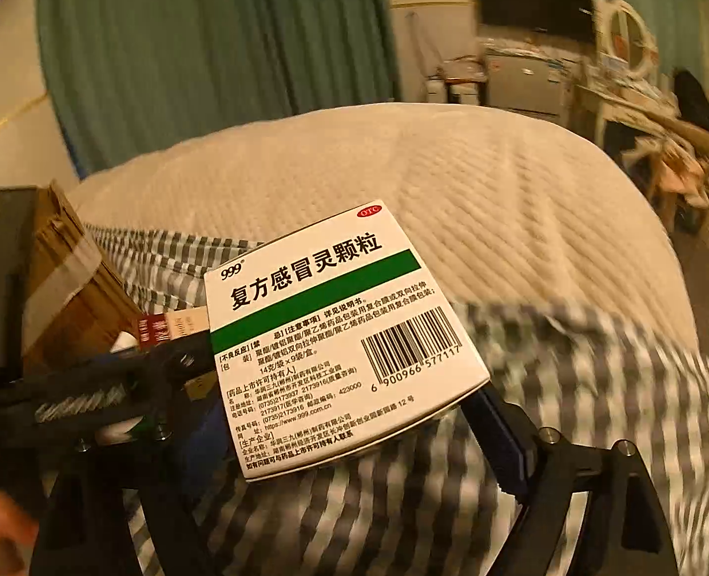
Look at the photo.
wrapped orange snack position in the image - Not in the image
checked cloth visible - Yes
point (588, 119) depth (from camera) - 1107 mm
